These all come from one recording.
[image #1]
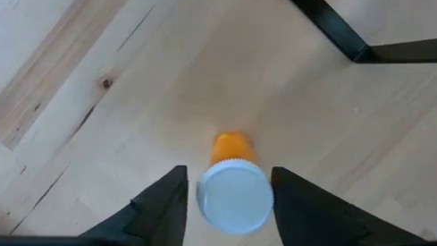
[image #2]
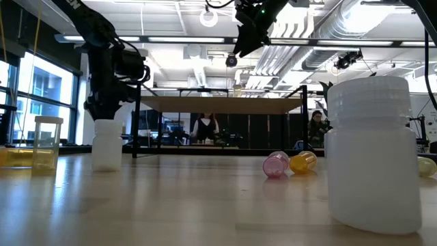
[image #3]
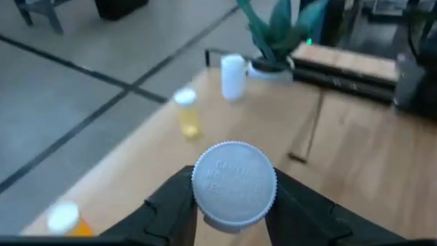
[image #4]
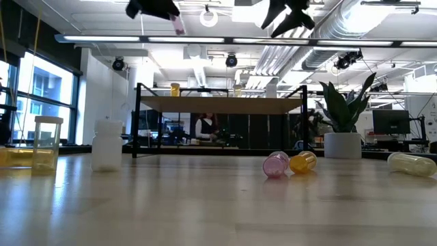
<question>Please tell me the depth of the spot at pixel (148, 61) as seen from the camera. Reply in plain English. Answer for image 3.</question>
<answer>2542mm from the camera.</answer>
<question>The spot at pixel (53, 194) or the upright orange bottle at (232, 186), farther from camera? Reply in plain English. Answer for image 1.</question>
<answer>That's the spot at pixel (53, 194).</answer>
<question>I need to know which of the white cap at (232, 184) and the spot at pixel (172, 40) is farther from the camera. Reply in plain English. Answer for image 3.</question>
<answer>The spot at pixel (172, 40), I'd say.</answer>
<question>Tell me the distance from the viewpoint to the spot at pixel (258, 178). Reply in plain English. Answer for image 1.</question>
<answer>The spot at pixel (258, 178) sits about 98mm away.</answer>
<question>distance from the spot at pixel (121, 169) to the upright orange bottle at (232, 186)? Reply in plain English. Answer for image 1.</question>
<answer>About 79mm, straight-line.</answer>
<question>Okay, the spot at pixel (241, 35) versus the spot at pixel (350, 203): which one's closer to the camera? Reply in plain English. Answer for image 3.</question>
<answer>The spot at pixel (350, 203) is in front.</answer>
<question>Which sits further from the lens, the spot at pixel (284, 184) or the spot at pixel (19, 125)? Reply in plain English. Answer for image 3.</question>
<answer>The spot at pixel (19, 125) is the more distant one.</answer>
